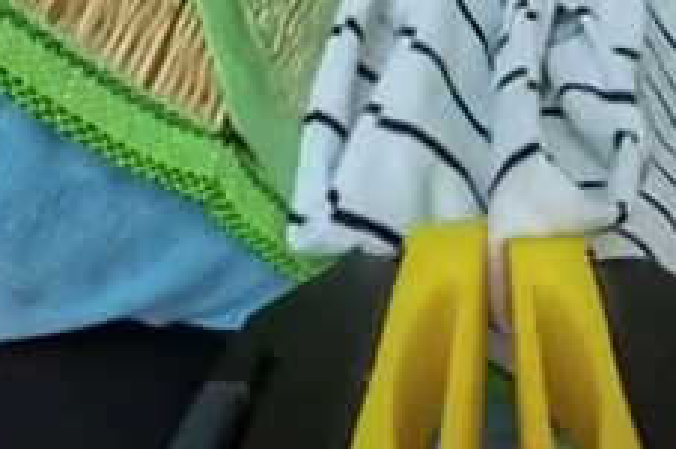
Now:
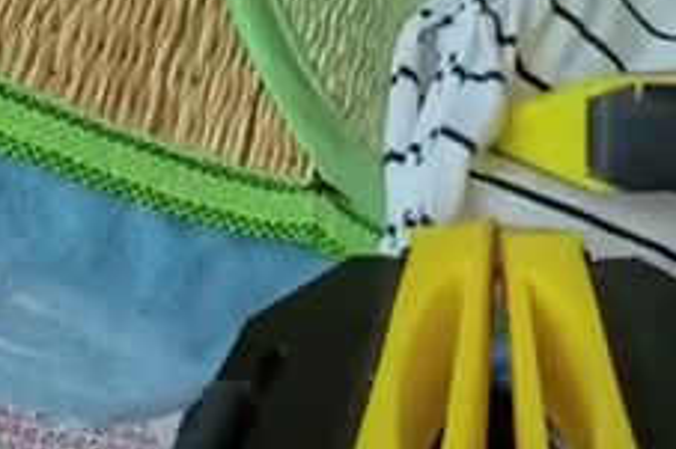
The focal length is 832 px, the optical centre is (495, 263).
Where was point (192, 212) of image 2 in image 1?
[77, 129]
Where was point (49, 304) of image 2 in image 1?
out of view
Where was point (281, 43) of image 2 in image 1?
out of view
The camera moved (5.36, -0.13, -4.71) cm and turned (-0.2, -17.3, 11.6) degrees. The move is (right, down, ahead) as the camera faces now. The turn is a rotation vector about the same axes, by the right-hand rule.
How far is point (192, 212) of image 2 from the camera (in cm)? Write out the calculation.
Match in image 1: (77, 129)
Lens distortion: too large to triangulate
Estimated depth ≈ 27.7 cm
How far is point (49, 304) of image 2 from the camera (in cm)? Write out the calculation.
Match in image 1: out of view, so can't triangulate
Estimated depth ≈ 30.2 cm
